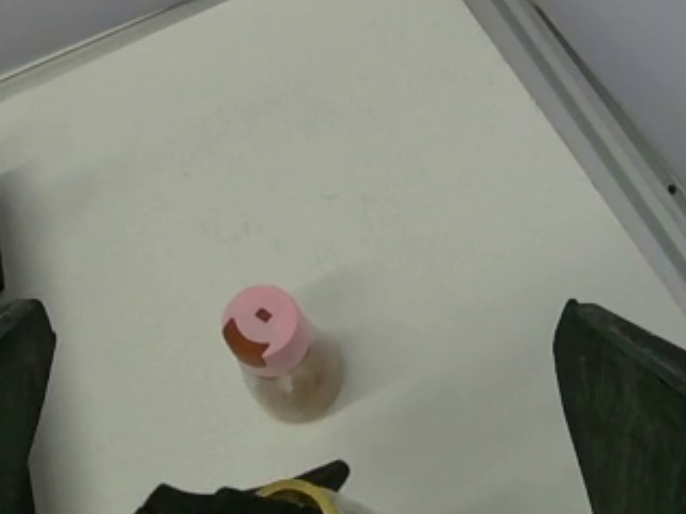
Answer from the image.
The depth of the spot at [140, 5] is 77.8cm.
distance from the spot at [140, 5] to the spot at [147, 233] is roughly 25.0cm
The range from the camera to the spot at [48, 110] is 73.9cm.
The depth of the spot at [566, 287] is 58.6cm.
